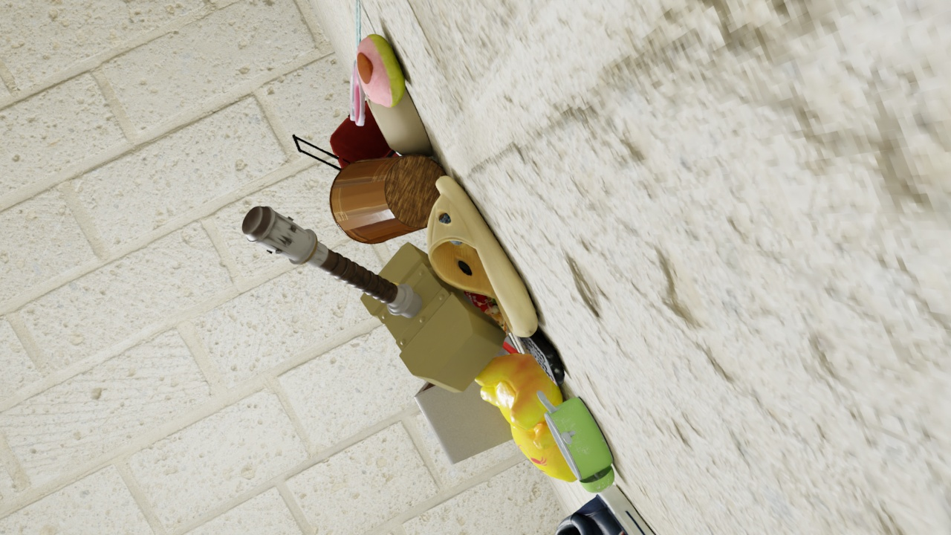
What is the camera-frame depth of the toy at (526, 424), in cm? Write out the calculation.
Edges: (488, 363), (575, 481)
True span across the view ≈ 19.1 cm
Apparent span = √((575 - 488)² + (481 - 363)²) = 147 px
Focal length ≈ 680 px
Depth = focal length · true span / apparent span = 680 · 19.1 / 147 = 88.4 cm
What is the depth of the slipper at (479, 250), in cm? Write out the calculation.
Edges: (436, 180), (533, 334)
True span across the view ≈ 21.5 cm
Apparent span = √((533 - 436)² + (334 - 180)²) = 182 px
Depth = focal length · true span / apparent span = 680 · 21.5 / 182 = 80.3 cm
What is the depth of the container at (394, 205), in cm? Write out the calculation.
Edges: (329, 196), (439, 196)
True span across the view ≈ 15.8 cm
Apparent span = 439 - 329 = 110 px
Depth = focal length · true span / apparent span = 680 · 15.8 / 110 = 97.7 cm
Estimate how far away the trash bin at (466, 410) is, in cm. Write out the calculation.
Edges: (418, 406), (518, 351)
True span across the view ≈ 18.2 cm
Apparent span = √((518 - 418)² + (406 - 351)²) = 114 px
Depth = focal length · true span / apparent span = 680 · 18.2 / 114 = 108.6 cm
